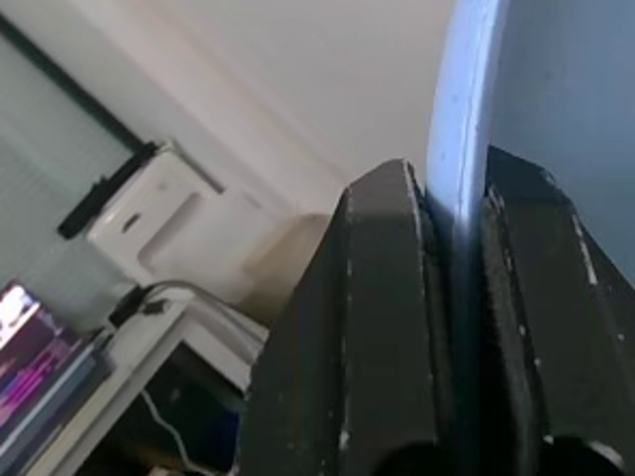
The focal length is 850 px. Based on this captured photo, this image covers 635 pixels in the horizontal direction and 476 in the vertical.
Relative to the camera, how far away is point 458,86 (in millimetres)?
79

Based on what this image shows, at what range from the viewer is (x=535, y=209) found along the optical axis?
75mm

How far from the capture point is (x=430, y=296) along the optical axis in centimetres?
6.9

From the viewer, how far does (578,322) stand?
6.8 cm

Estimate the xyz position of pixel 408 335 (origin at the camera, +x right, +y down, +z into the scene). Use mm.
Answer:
(7, 7, 66)

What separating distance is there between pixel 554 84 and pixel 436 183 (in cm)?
4.5

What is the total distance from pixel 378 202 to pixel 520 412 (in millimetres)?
21

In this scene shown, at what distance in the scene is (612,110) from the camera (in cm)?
12.5

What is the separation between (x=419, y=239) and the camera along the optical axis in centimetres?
7.2

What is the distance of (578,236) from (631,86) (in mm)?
64

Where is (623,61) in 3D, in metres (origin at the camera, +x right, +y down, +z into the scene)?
(0.047, -0.027, 0.126)

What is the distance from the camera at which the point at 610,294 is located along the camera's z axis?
7.0 cm

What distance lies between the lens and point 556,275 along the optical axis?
2.78 inches

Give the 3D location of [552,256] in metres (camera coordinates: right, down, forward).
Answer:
(0.020, 0.001, 0.072)

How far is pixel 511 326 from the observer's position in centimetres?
6.9
